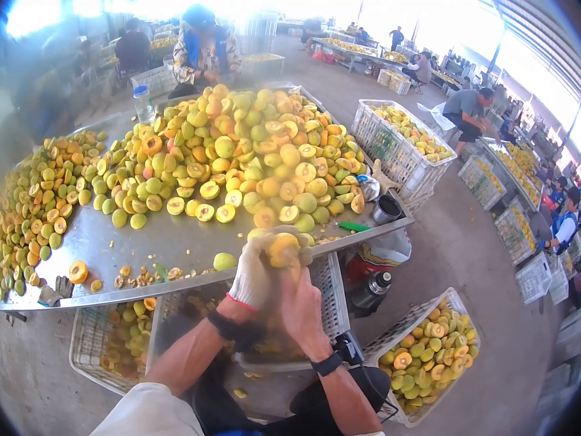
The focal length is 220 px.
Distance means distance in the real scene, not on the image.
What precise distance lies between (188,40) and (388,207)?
1539 mm

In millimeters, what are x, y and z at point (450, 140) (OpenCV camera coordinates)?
(2352, -1125, 2491)

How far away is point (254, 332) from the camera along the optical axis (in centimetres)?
33.6

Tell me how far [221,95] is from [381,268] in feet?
3.24

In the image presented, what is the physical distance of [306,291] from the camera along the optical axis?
1.154ft

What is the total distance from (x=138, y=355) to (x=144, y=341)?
0.229ft

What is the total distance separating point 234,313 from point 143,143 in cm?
70.8

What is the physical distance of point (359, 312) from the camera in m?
0.93

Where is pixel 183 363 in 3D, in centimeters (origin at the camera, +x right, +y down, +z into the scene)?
(-17.5, 24.0, 27.9)

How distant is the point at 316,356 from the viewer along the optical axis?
319mm

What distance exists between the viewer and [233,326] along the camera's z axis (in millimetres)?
324

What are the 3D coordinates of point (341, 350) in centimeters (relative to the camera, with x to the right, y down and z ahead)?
(9.1, 23.2, 33.4)

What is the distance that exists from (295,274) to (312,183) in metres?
0.44

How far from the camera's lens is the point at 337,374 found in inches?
11.99

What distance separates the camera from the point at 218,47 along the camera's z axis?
1113 millimetres

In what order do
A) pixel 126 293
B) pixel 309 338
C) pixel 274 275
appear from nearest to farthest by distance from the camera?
1. pixel 309 338
2. pixel 274 275
3. pixel 126 293

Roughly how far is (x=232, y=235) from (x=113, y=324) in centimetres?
70.4

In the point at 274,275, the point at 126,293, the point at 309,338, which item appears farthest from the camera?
the point at 126,293

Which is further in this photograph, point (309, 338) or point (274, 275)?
point (274, 275)

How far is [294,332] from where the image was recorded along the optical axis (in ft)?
1.07

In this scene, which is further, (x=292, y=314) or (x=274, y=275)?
(x=274, y=275)

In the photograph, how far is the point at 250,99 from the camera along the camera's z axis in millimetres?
701
